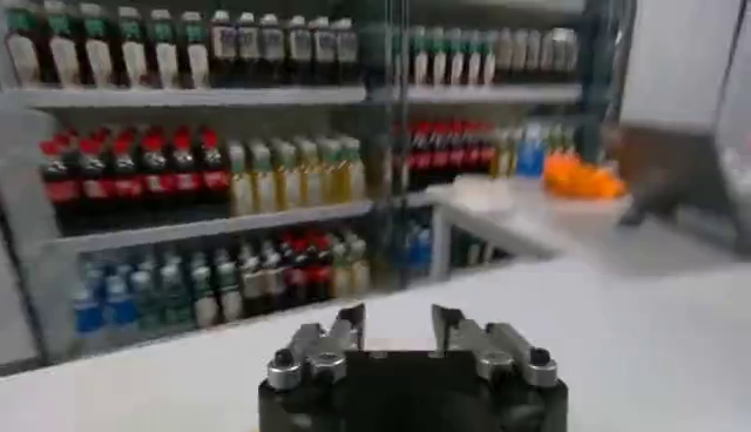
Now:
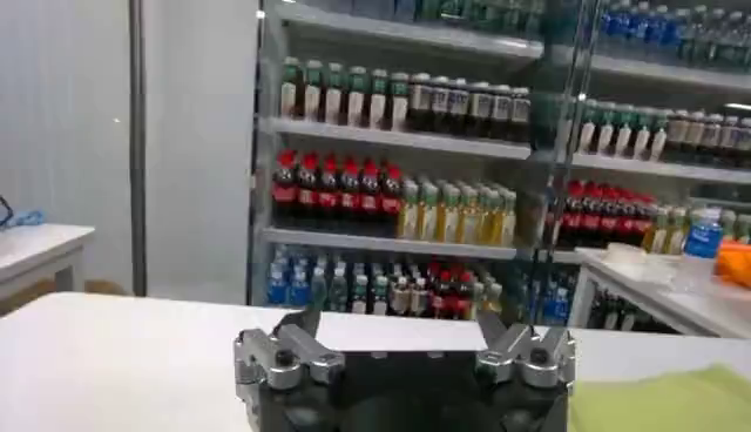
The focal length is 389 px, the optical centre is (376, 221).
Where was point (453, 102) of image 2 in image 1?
[265, 45]
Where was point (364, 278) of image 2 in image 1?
[203, 271]
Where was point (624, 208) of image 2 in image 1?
[468, 139]
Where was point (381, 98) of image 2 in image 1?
[170, 47]
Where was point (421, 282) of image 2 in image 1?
[274, 259]
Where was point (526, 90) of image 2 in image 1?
[348, 22]
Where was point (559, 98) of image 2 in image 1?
[382, 30]
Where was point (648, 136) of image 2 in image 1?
[479, 62]
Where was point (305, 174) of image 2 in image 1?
[87, 160]
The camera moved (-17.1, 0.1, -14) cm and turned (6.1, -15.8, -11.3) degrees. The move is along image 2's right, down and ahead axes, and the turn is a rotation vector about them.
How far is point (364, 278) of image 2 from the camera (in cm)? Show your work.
In image 1: (203, 271)
Lens distortion: small
Without the rotation = (203, 271) rotated by (-6.1, 15.8, 11.3) degrees = (308, 285)
Shift in x = 308 - 364 = -56 px
Pixels from centre = 308 - 376 = -68 px
Depth = (focal length * move right - pixels from centre * move ahead) / shift = (389 * (-17.1) - (-68) * (-14)) / (-56) = (-6651.9 - 952) / (-56) = -7603.9 / (-56) = 135.8 cm
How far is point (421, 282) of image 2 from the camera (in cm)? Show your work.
In image 1: (274, 259)
Lens distortion: small
Without the rotation = (274, 259) rotated by (-6.1, 15.8, 11.3) degrees = (373, 289)
Shift in x = 373 - 421 = -48 px
Pixels from centre = 373 - 376 = -3 px
Depth = (focal length * move right - pixels from centre * move ahead) / shift = (389 * (-17.1) - (-3) * (-14)) / (-48) = (-6651.9 - 42) / (-48) = -6693.9 / (-48) = 139.5 cm
